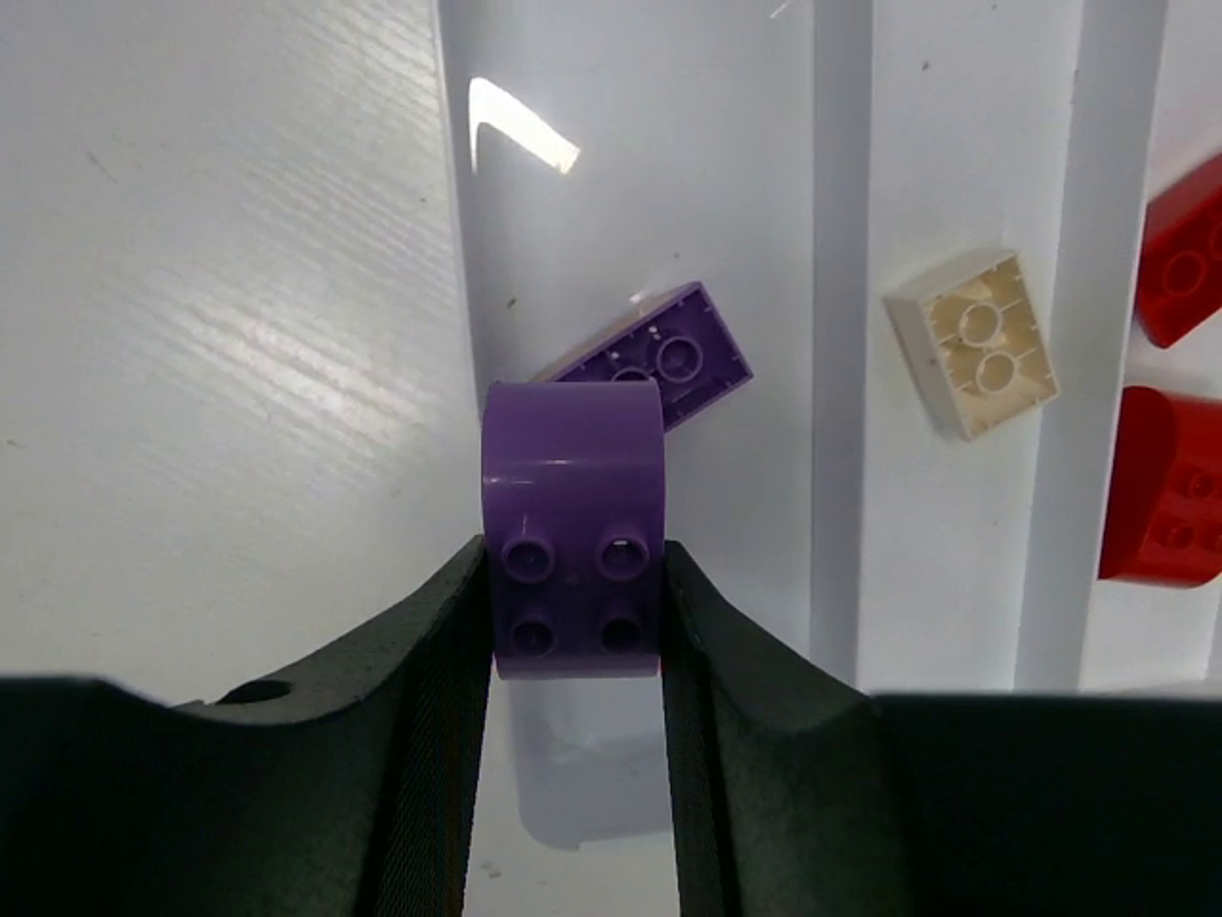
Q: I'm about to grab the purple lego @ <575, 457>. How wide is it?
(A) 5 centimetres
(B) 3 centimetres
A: (B) 3 centimetres
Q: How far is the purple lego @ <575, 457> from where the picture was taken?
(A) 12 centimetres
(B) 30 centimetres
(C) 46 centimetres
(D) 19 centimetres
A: (A) 12 centimetres
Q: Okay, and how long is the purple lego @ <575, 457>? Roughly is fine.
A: 5 centimetres
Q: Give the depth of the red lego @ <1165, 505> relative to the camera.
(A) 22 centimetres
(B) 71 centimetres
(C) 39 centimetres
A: (A) 22 centimetres
